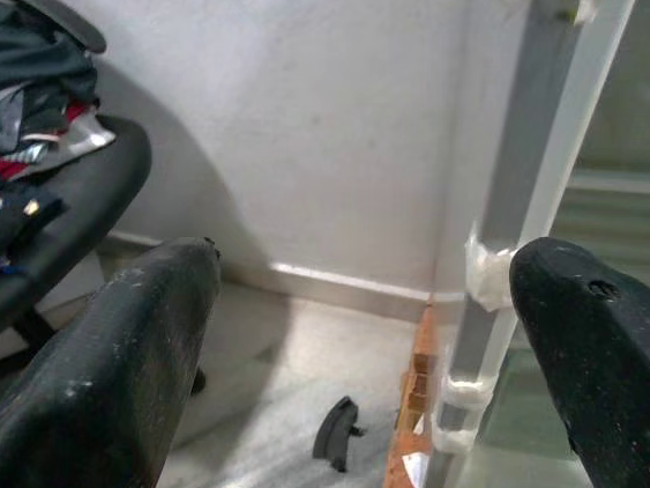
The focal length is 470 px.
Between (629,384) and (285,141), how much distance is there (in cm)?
76.8

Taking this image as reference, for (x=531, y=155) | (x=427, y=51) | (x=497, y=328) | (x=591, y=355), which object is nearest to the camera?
(x=591, y=355)

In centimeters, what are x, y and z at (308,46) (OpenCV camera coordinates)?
(-2.4, -28.6, 67.5)

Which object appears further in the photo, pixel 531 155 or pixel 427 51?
pixel 427 51

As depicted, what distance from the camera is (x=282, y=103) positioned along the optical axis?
0.752m

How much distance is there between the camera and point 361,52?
655 mm

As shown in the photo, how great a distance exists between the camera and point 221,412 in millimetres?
888

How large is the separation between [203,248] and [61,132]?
67.3 cm

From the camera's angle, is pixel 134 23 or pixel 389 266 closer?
pixel 134 23

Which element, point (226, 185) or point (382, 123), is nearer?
point (382, 123)

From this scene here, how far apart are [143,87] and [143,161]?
0.564ft

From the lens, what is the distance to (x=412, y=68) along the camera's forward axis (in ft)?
2.116

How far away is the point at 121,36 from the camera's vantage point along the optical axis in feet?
2.487

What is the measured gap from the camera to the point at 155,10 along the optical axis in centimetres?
71.1

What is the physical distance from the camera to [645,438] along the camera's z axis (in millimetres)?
61

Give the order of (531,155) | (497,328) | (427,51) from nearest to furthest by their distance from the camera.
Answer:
(531,155) → (497,328) → (427,51)

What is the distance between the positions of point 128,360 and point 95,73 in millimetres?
748

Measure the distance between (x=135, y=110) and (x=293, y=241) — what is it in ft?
1.240

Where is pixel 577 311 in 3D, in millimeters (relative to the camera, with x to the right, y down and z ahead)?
(42, 11, 76)

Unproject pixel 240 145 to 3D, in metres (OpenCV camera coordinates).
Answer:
(-0.149, -0.175, 0.830)

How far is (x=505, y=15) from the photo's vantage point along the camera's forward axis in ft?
0.605

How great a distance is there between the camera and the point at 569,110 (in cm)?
17.9

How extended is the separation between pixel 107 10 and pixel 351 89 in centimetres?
40.5
